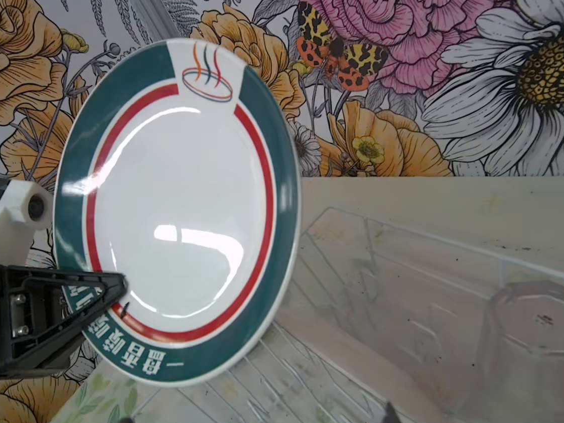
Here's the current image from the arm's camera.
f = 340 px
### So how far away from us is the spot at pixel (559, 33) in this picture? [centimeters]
About 40.6 cm

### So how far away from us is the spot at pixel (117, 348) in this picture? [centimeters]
About 21.5 cm

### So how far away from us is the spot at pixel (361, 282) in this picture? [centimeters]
About 47.9 cm

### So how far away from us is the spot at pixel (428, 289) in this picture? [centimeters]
About 42.7 cm

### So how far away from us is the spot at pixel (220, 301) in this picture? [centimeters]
About 20.6 cm

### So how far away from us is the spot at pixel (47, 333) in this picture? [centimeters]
About 20.5 cm

